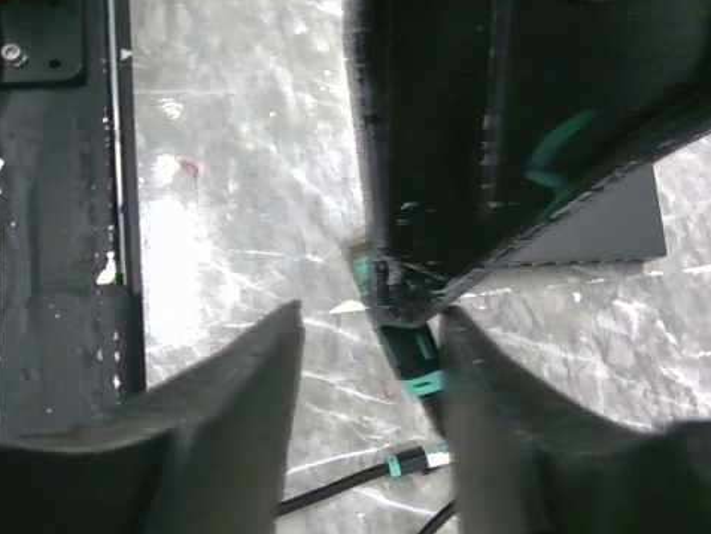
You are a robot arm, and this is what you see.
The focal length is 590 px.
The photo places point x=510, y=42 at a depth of 10cm.
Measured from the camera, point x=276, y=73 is 36cm away.
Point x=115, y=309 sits 33cm from the camera.
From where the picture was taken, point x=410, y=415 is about 33cm away.
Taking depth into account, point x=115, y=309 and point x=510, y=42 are 29cm apart.
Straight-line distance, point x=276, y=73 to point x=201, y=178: 8cm.
